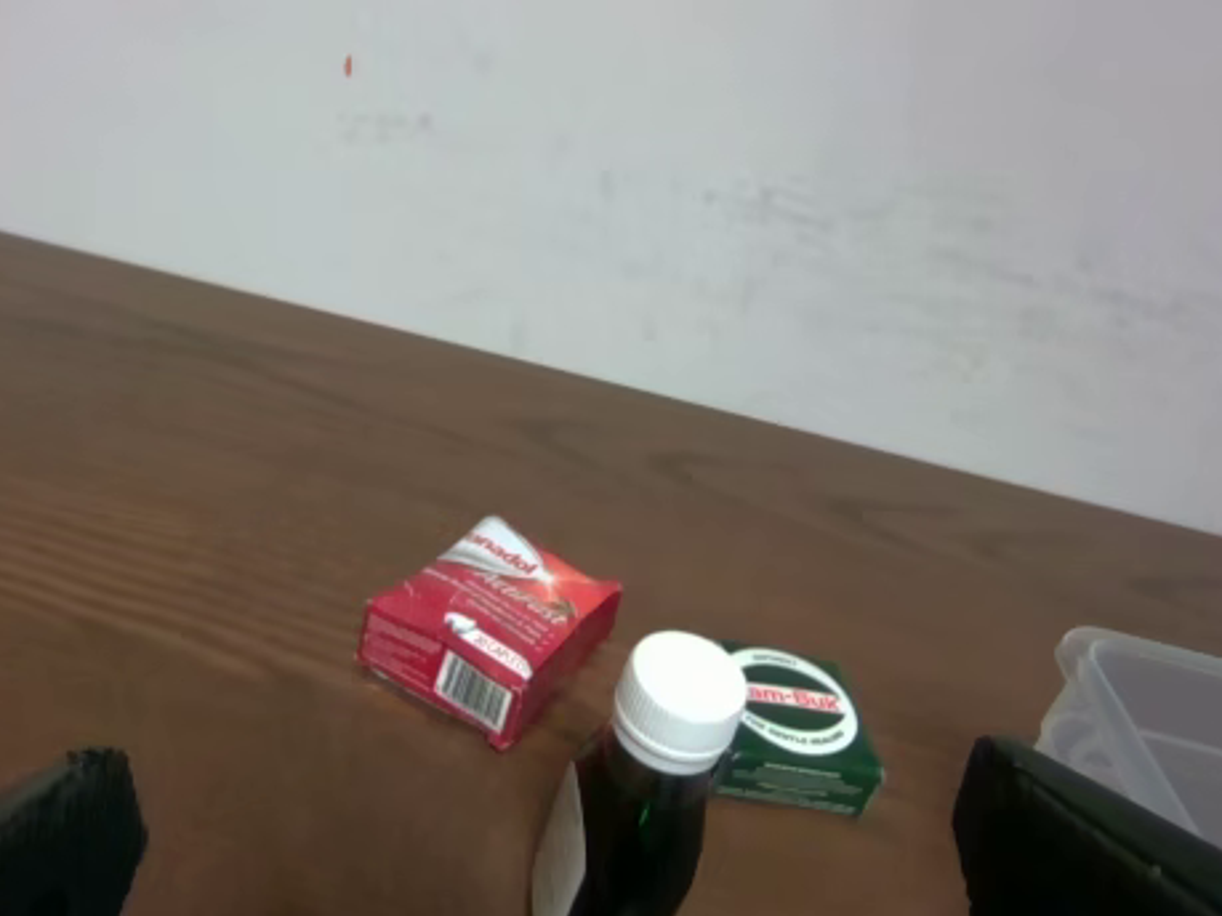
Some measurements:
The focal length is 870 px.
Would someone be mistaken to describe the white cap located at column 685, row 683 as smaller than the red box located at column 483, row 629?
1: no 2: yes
1
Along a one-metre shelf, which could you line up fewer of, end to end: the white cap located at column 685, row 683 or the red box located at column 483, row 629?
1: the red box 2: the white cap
1
